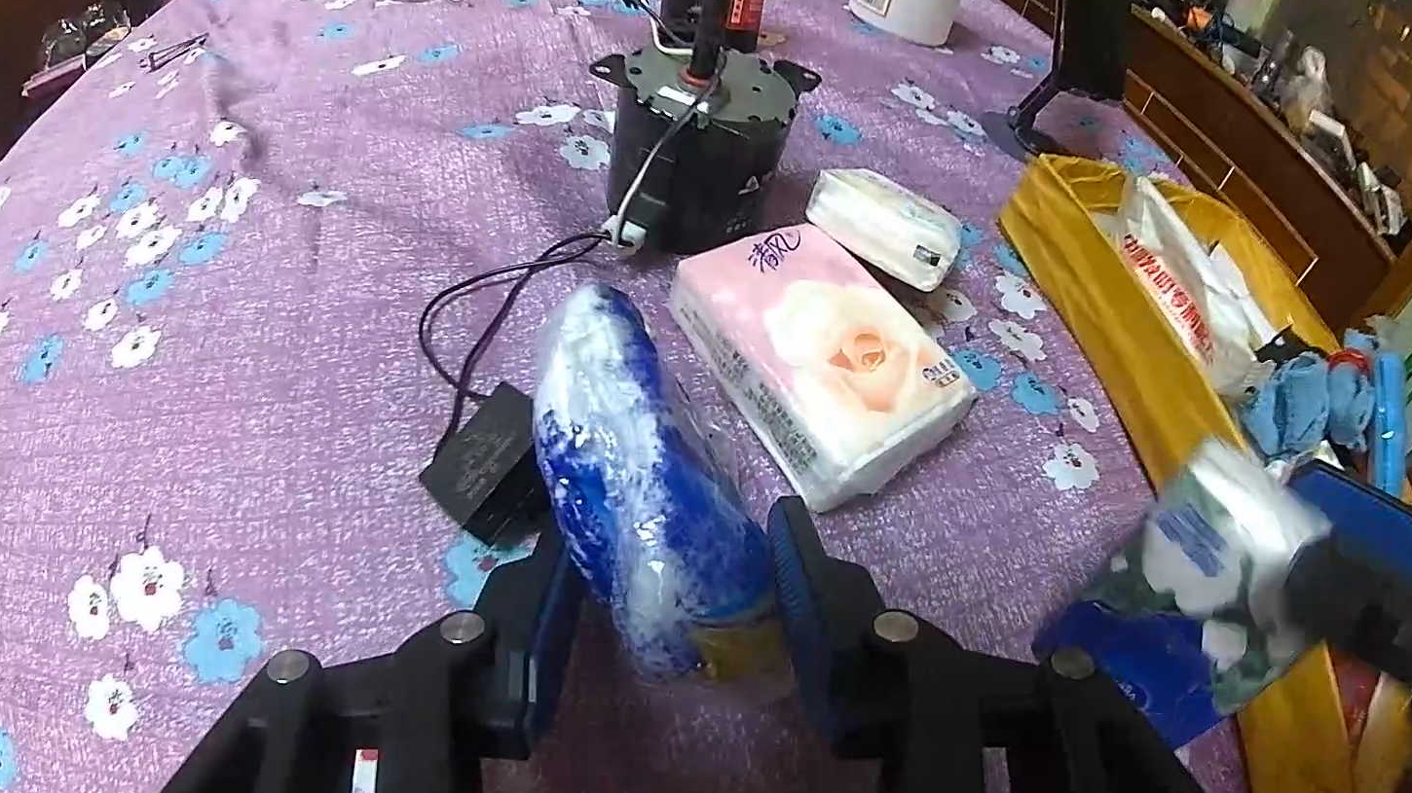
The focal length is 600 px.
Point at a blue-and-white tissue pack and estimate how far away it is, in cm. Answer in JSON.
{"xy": [649, 481], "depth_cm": 9.1}
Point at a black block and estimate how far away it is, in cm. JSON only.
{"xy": [488, 471], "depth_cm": 12.1}
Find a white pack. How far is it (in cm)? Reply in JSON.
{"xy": [882, 228], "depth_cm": 17.0}
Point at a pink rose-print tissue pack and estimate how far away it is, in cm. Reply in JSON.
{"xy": [824, 374], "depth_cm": 14.2}
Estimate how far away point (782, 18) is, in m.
0.36
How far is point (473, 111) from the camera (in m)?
0.23
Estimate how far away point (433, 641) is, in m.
0.07
